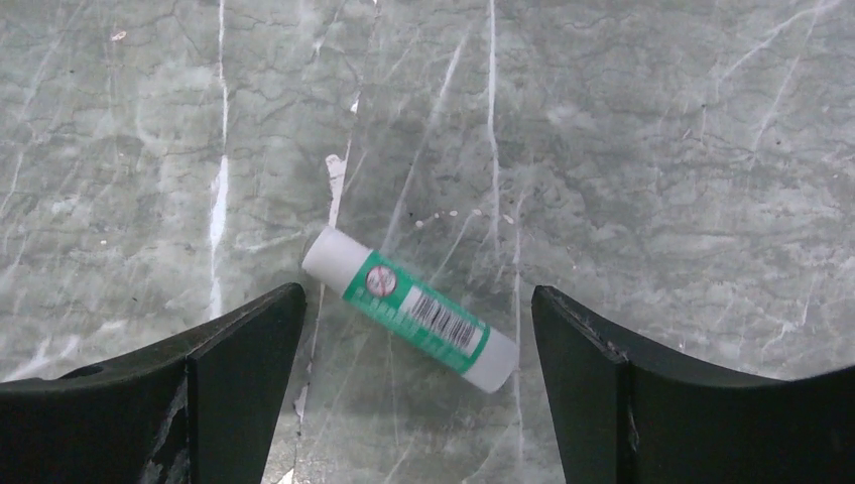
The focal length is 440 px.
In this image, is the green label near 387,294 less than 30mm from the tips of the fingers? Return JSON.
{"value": true}
